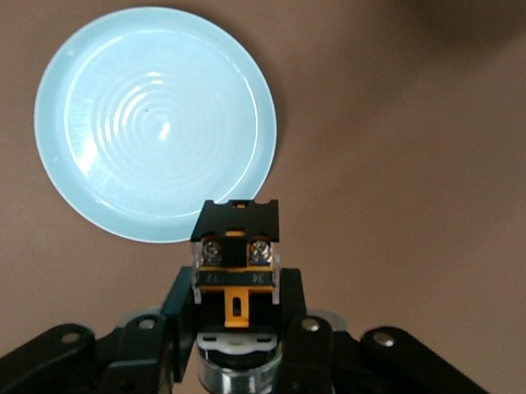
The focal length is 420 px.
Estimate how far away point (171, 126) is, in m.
0.34
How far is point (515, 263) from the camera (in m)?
0.40
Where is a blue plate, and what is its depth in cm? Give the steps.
Position in the image: (156, 115)
Edge pixels: (54, 184), (251, 59)
Apparent size = sqrt((251 - 54)**2 + (184 - 59)**2) = 233 px
Real size ~ 18.5 cm
Depth = focal length * real size / apparent size = 420 * 18.5 / 233 = 33.3 cm
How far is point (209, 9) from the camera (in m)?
0.33
